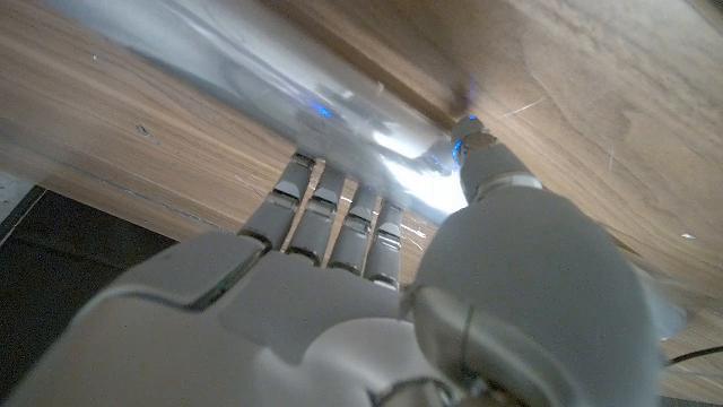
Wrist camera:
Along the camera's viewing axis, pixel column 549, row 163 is 151 millimeters out.
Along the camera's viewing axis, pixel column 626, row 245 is 191 millimeters out.
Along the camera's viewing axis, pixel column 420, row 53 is 121 millimeters out.
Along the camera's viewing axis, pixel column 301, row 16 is 118 millimeters out.
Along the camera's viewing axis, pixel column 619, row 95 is 113 millimeters out.
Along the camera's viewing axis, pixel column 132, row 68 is 184 millimeters out.
